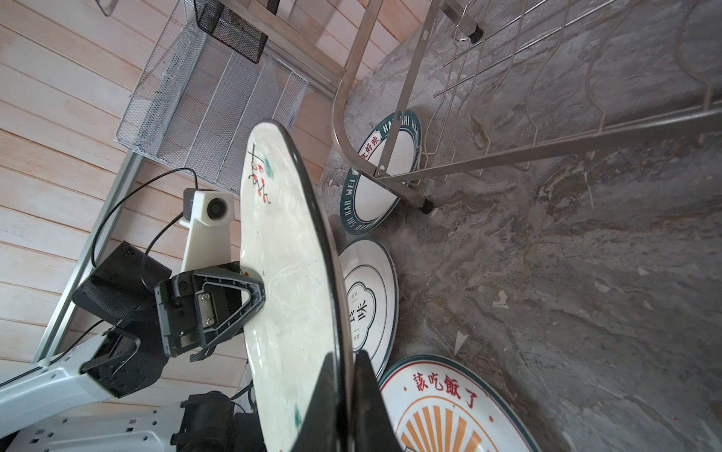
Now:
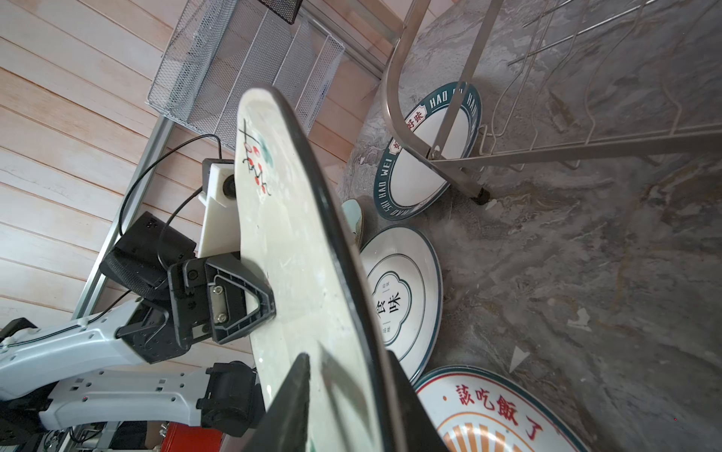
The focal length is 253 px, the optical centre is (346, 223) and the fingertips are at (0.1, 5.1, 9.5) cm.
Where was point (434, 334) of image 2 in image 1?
[393, 331]
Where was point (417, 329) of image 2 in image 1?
[382, 330]
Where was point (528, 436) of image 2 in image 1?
[468, 406]
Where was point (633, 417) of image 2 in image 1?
[539, 372]
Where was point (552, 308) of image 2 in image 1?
[481, 294]
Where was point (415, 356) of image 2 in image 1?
[380, 355]
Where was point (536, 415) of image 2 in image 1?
[472, 386]
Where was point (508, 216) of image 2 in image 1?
[447, 221]
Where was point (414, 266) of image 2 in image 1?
[377, 274]
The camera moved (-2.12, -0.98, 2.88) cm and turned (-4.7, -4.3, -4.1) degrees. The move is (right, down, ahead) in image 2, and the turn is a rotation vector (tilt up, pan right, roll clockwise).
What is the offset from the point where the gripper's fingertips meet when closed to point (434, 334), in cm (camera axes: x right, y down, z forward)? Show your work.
In image 1: (393, 331)
Lens distortion: small
Corrected for the turn = (393, 331) rotated by (4.7, 4.3, 4.1) degrees = (404, 312)
Disparity in x = 404 − 434 = -30 px
Pixels from centre = 404 − 346 = 58 px
Depth = (focal length × move right − pixels from centre × move ahead) / disparity = (253 × (-2.12) − 58 × 2.88) / (-30) = (-536.36 − 167.04) / (-30) = -703.4 / (-30) = 23.4 cm
Right of the camera ≈ 8.2 cm
Down from the camera ≈ 9.7 cm
From the fingertips = (right, down, depth) − fingertips = (8.2, 9.7, 23.4) − (0.1, 5.1, 9.5) = (8.1, 4.6, 13.9) cm
Between the fingers? no
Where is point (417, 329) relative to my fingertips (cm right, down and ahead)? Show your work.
In image 1: (382, 330)
Lens distortion: small
Corrected for the turn = (382, 330) rotated by (4.7, 4.3, 4.1) degrees = (393, 310)
Disparity in x = 393 − 417 = -24 px
Pixels from centre = 393 − 346 = 47 px
Depth = (focal length × move right − pixels from centre × move ahead) / disparity = (253 × (-2.12) − 47 × 2.88) / (-24) = (-536.36 − 135.36) / (-24) = -671.72 / (-24) = 28.0 cm
Right of the camera ≈ 8.0 cm
Down from the camera ≈ 11.0 cm
From the fingertips = (right, down, depth) − fingertips = (8.0, 11.0, 28.0) − (0.1, 5.1, 9.5) = (7.9, 5.9, 18.5) cm
Between the fingers? no
